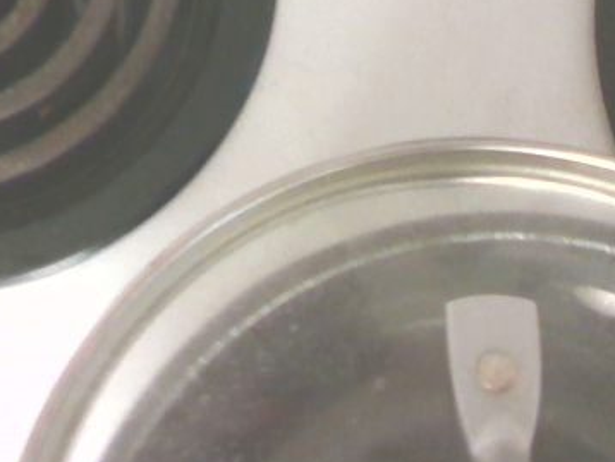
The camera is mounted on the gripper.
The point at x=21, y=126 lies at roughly 28 cm from the camera.
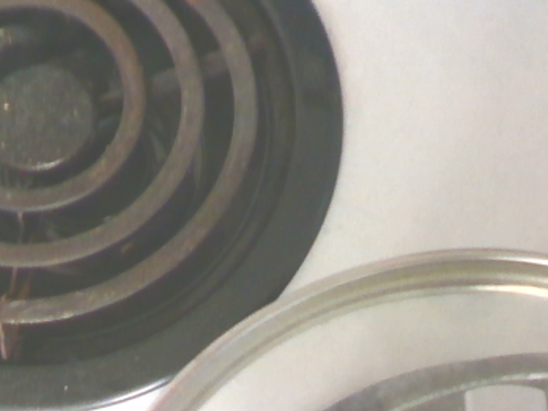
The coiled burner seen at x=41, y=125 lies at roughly 30 cm from the camera.
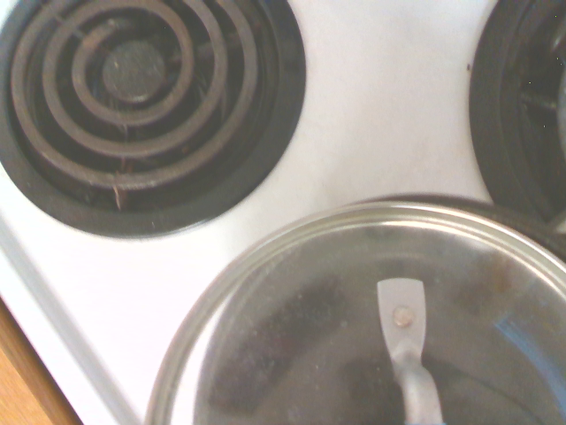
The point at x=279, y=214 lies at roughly 29 cm from the camera.
